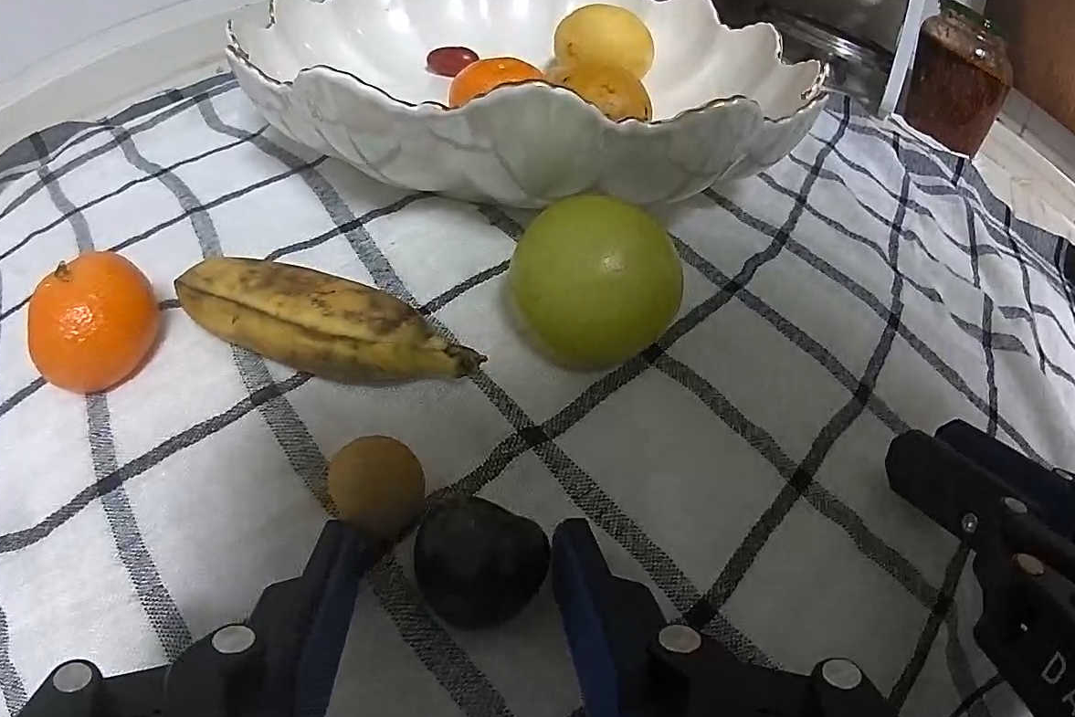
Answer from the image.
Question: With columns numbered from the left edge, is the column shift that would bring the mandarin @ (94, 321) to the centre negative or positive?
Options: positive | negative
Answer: positive

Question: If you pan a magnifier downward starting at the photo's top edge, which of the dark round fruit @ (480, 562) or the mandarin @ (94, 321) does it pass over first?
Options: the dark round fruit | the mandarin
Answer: the mandarin

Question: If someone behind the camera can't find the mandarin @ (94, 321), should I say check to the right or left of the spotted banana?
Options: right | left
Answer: left

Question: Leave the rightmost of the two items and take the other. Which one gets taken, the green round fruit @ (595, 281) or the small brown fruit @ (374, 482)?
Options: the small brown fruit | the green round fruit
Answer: the small brown fruit

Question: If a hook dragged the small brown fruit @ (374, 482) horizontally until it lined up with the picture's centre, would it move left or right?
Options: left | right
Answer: right

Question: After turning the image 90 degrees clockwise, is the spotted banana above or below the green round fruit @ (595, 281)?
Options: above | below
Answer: above

